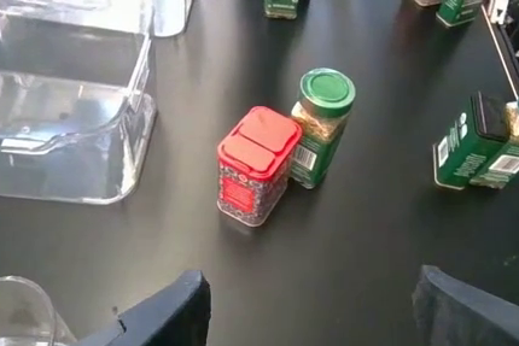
Input: Would the gripper have to move left to line up with the green-lidded jar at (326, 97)?
Output: nope
Input: With respect to the green-lidded jar at (326, 97), what is the relative position of the red-topped paprika tin at (256, 148) along the camera's left/right, up/down and forward/back axes? [centimetres]
Output: 5 left, then 4 down, then 0 back
